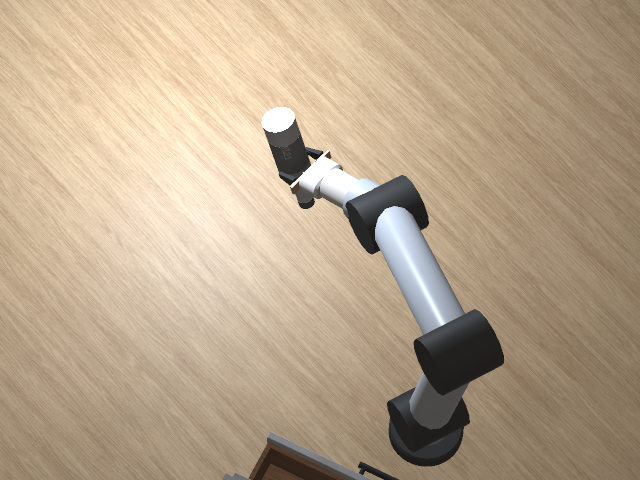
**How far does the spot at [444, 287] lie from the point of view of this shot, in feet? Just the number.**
13.6

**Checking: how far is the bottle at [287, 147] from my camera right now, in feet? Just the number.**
14.6

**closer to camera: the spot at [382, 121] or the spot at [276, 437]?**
spot at [276, 437]

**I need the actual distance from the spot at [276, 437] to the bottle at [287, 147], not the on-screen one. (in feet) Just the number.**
2.0

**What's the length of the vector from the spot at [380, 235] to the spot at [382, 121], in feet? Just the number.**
1.8

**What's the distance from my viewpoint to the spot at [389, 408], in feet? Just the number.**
14.6

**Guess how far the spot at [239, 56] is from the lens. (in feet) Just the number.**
15.9

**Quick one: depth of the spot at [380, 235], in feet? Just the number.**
14.2

